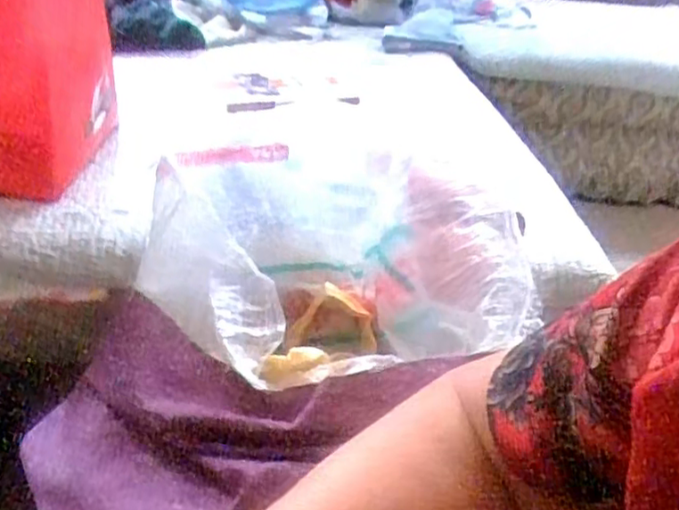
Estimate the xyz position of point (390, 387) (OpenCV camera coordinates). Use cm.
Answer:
(3.6, 9.2, 45.8)

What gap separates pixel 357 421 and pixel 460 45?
0.92 metres

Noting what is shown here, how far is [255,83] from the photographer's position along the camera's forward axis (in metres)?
1.08

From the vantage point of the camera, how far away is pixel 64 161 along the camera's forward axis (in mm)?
753

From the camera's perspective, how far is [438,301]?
599 mm

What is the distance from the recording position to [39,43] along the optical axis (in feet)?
2.17

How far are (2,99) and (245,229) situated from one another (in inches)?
11.84

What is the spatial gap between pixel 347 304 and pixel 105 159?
37.8 cm

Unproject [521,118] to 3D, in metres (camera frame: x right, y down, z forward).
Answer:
(0.393, -0.295, 1.415)

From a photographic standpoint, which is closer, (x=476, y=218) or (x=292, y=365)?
(x=292, y=365)

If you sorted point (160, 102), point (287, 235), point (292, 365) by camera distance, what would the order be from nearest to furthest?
1. point (292, 365)
2. point (287, 235)
3. point (160, 102)

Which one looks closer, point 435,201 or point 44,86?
point 435,201

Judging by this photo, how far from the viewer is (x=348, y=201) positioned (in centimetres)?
69.9

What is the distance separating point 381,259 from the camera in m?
0.61

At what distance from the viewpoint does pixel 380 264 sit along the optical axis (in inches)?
24.10

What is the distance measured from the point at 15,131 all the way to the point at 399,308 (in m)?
0.46

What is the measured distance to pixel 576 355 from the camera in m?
0.27

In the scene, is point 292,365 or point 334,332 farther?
point 334,332

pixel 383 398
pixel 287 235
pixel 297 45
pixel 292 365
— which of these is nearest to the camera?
pixel 383 398

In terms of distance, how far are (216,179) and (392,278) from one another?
18.3 cm

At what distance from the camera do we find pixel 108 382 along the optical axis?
53.3 cm

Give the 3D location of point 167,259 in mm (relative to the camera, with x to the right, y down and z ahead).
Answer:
(-144, 4, 552)

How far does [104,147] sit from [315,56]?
0.39m
